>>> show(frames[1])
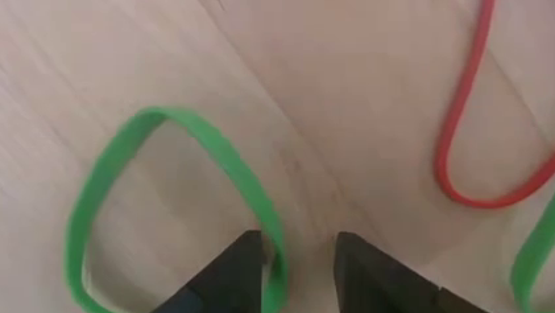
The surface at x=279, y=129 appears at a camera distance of ten centimetres.
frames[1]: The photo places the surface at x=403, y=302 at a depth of seven centimetres.
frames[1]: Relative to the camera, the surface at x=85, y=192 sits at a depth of ten centimetres.
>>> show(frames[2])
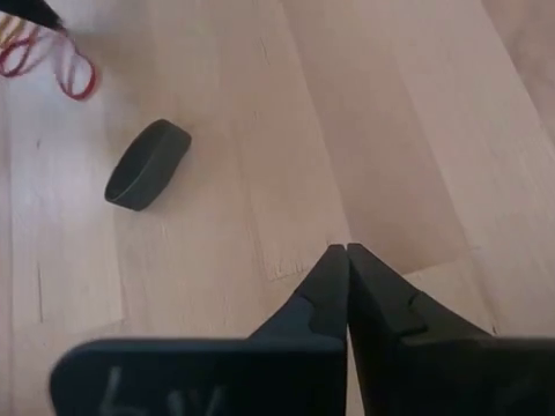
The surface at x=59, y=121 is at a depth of twenty-eight centimetres.
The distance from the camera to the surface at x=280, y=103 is twenty-one centimetres.
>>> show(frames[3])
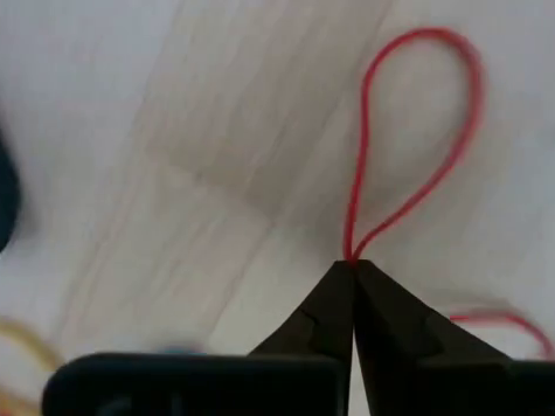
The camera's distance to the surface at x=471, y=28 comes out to nine centimetres.
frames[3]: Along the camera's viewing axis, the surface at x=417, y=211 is eleven centimetres out.
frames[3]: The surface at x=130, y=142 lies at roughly eleven centimetres from the camera.
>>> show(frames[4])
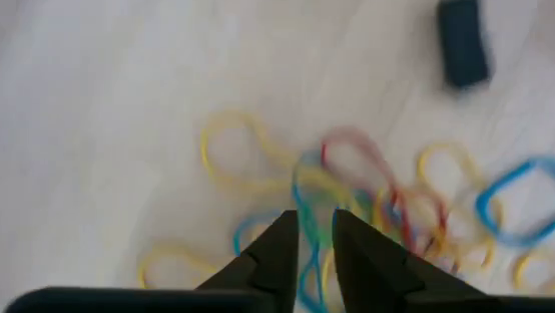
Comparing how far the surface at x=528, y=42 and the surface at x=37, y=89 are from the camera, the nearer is the surface at x=37, y=89.
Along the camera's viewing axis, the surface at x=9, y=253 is fifteen centimetres out.
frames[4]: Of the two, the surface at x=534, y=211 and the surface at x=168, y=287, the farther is the surface at x=534, y=211.
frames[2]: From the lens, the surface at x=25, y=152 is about twenty-nine centimetres away.
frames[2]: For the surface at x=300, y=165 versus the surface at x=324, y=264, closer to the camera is the surface at x=324, y=264.
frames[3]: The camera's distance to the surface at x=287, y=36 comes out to ten centimetres.
